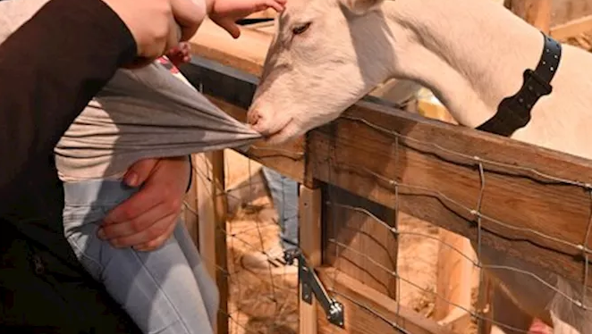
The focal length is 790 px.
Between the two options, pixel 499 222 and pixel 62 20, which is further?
pixel 499 222

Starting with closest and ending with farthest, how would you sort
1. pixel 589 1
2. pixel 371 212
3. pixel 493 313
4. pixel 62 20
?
pixel 62 20, pixel 371 212, pixel 493 313, pixel 589 1

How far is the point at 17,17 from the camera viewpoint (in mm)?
1216

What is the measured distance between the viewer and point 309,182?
2042mm

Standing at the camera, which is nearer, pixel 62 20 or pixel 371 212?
pixel 62 20

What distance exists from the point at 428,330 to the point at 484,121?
1.99 feet

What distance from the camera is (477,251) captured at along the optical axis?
1754 millimetres

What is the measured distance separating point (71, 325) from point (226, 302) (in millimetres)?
1637

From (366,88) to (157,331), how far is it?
86 centimetres

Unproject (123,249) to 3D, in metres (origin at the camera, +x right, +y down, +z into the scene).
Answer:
(-0.34, 0.16, 1.55)

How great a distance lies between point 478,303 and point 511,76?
4.11ft

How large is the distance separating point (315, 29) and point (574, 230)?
96 cm

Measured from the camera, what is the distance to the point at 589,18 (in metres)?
3.62

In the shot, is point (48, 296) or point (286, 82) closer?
point (48, 296)

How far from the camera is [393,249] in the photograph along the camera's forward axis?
7.04 feet

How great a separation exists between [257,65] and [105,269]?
126 centimetres

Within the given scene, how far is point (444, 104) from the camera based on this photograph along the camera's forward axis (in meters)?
2.25

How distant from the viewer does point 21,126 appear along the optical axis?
0.86 m

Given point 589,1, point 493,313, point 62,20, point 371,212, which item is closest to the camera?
point 62,20

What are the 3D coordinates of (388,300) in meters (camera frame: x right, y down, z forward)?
(0.23, 0.33, 1.98)

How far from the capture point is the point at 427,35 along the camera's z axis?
215 cm

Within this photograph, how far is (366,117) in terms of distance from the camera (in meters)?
1.81

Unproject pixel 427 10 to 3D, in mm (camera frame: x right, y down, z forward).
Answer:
(357, -425, 2133)
